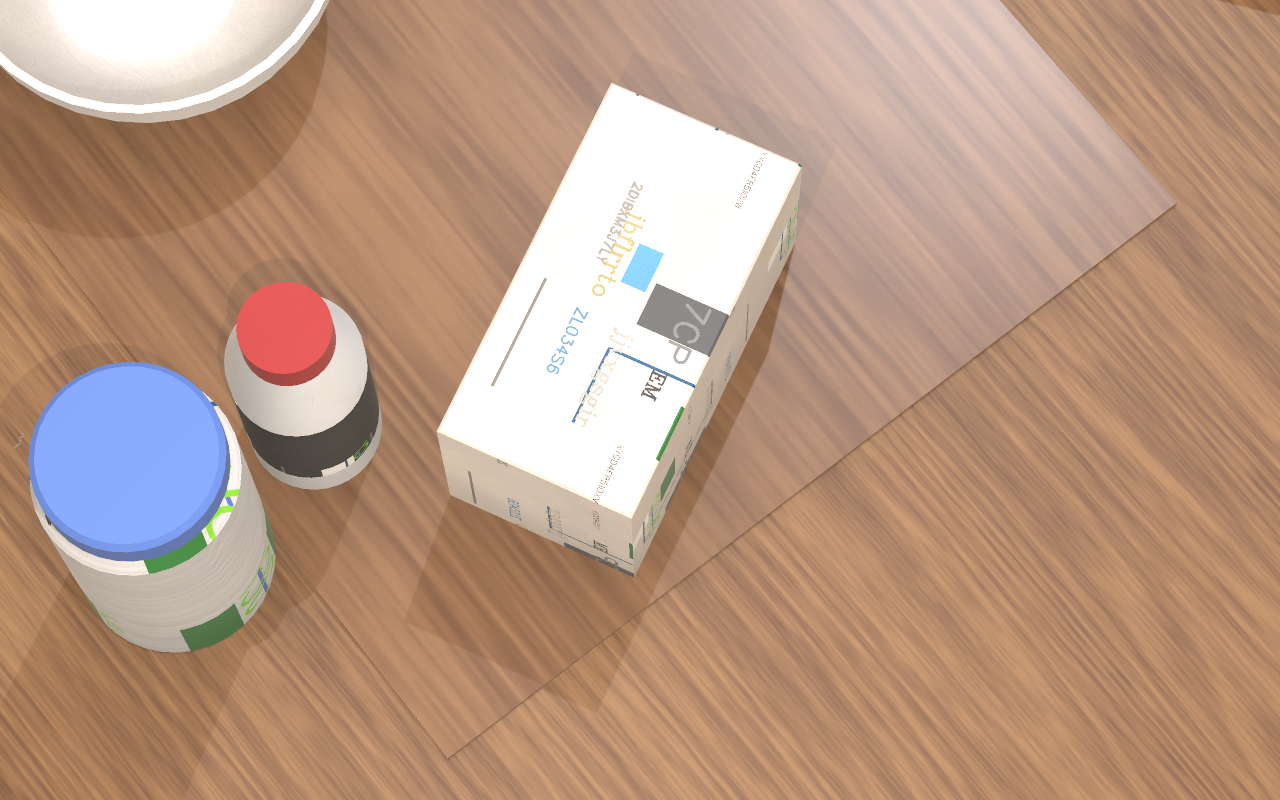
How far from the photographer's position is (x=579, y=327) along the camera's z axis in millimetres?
1215

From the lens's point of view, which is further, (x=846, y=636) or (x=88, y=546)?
(x=846, y=636)

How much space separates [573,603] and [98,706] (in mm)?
161

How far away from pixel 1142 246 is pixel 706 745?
0.229m

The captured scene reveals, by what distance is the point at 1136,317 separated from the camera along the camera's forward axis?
129.7cm

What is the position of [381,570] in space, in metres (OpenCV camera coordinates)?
(-0.086, 0.057, 1.272)

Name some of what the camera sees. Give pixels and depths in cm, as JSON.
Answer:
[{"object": "box", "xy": [621, 329], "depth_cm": 121.4}]

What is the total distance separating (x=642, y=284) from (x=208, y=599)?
170 millimetres

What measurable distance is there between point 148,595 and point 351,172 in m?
0.197

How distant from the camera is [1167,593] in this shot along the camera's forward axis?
126.9 centimetres

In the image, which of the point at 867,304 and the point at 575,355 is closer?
the point at 575,355

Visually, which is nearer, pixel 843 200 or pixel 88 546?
pixel 88 546

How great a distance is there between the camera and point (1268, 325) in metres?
1.295

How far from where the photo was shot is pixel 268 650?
1.266 metres

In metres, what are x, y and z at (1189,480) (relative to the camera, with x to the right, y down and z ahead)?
(0.184, 0.027, 1.280)

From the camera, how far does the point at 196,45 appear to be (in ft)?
4.339

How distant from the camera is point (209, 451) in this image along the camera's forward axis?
115.0cm

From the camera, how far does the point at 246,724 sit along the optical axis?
49.56 inches
